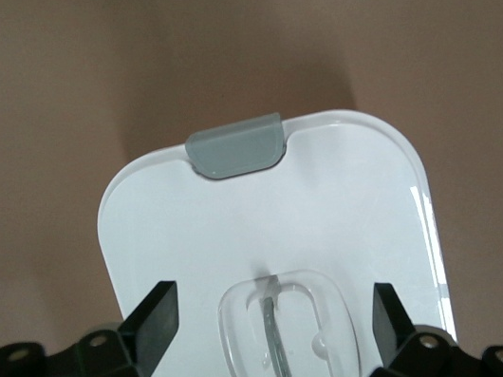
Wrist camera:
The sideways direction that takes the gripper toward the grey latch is left.
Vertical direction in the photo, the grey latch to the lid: down.
